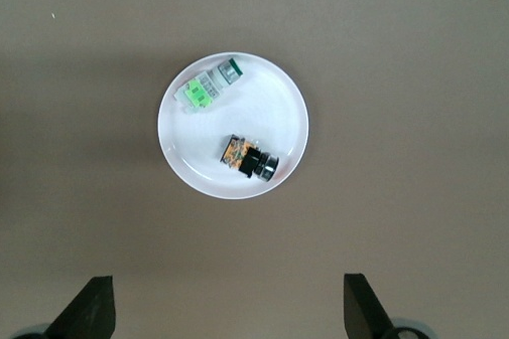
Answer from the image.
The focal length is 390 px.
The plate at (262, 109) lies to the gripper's right.
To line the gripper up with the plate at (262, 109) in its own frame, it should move 24 millimetres right and 61 millimetres up.
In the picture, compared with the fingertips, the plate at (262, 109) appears higher.
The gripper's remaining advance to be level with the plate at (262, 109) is 333 millimetres.
